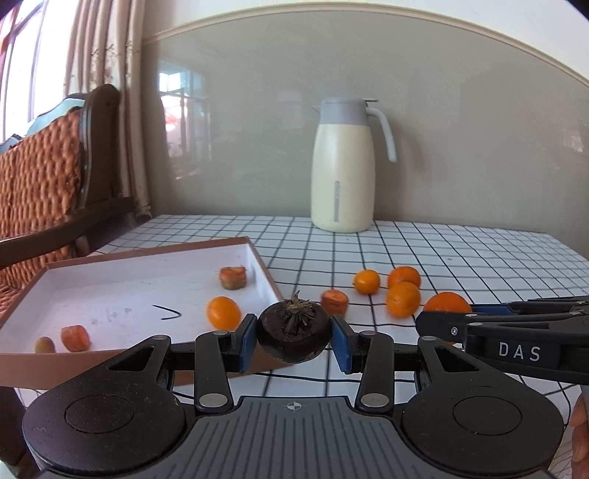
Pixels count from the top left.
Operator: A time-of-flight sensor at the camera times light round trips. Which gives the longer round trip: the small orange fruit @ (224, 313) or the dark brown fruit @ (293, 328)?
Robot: the small orange fruit
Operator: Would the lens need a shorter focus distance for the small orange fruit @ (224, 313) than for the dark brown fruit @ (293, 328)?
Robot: no
